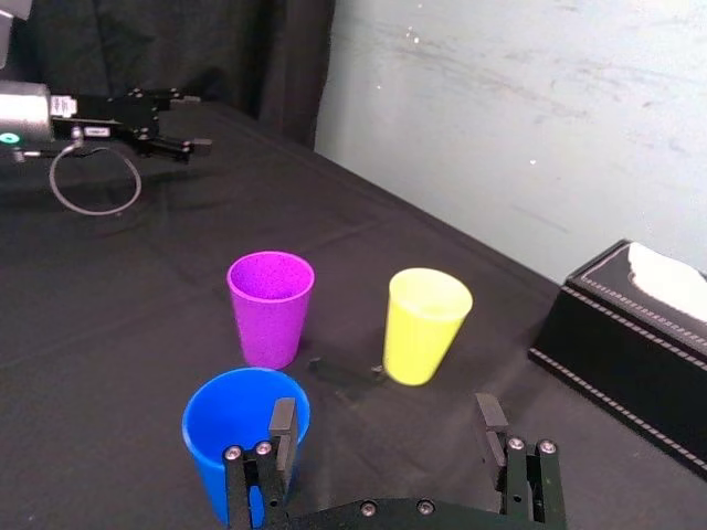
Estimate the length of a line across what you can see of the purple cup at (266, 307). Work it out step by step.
Real size ≈ 5.5 cm
Opposite edges: (232, 299), (305, 317)
Size in the image = √((305 - 232)² + (317 - 299)²) = 75 px
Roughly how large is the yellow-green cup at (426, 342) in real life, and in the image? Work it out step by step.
Real size ≈ 9.5 cm
Opposite edges: (423, 383), (432, 269)
Size in the image = √((432 - 423)² + (383 - 269)²) = 114 px
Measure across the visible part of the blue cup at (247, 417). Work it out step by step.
Real size ≈ 6.6 cm
Opposite edges: (199, 470), (287, 376)
Size in the image = √((287 - 199)² + (470 - 376)²) = 129 px
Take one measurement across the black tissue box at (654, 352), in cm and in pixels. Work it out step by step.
Real size ≈ 9.8 cm
Opposite edges: (612, 413), (682, 312)
Size in the image = √((682 - 612)² + (413 - 312)²) = 123 px
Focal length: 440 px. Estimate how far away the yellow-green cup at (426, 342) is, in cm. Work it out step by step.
Distance from the camera = focal length · real size / size in the image = 440 · 9.5 / 114 = 36.7 cm
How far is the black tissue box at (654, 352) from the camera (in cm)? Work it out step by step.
Distance from the camera = focal length · real size / size in the image = 440 · 9.8 / 123 = 35.1 cm
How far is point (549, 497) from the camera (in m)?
0.136
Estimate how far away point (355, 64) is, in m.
0.996
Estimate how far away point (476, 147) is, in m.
0.828
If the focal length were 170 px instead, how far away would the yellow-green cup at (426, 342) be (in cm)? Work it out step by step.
Distance from the camera = focal length · real size / size in the image = 170 · 9.5 / 114 = 14.2 cm
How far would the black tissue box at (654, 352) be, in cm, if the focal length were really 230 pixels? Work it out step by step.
Distance from the camera = focal length · real size / size in the image = 230 · 9.8 / 123 = 18.3 cm
